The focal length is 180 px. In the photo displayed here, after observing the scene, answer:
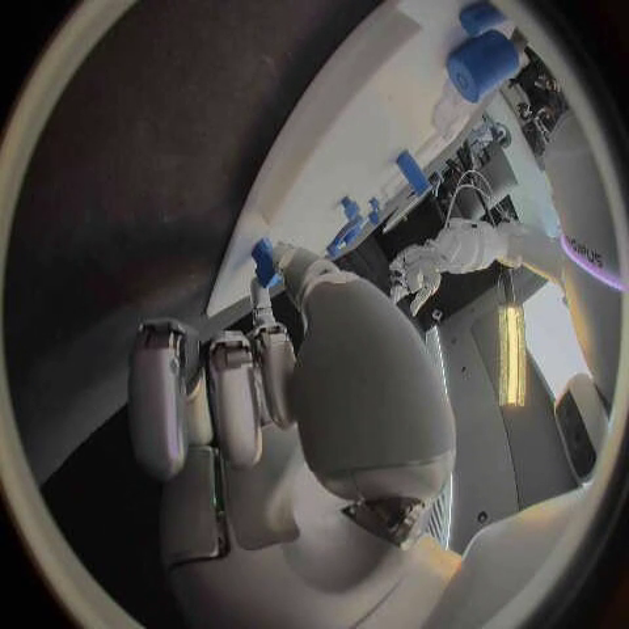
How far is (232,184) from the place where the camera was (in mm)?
75

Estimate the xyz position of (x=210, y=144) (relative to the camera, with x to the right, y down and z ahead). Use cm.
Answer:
(-3.9, -5.2, 5.0)

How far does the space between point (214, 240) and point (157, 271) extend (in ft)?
0.12

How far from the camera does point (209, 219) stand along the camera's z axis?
0.08 meters

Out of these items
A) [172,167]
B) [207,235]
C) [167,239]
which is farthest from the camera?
[207,235]

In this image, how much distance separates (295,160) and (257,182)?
2.5 cm

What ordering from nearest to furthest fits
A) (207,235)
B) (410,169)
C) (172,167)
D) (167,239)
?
(172,167), (167,239), (207,235), (410,169)

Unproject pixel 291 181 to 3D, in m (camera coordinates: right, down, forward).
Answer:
(-0.009, -0.052, 0.077)

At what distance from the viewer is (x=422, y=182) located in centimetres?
12.6

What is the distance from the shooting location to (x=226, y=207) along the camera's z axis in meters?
0.09

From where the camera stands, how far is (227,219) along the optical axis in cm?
9.3

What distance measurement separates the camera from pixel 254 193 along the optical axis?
0.09m

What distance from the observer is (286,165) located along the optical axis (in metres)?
0.07

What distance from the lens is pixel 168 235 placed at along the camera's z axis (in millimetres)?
66

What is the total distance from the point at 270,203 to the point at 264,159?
0.02m

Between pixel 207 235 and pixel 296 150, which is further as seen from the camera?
pixel 207 235

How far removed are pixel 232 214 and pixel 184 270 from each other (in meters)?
0.04

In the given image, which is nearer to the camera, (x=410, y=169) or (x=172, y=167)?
(x=172, y=167)

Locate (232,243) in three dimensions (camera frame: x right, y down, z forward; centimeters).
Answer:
(-5.2, -3.8, 10.8)

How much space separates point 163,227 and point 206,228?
1.06 inches

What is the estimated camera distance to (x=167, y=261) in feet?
0.25
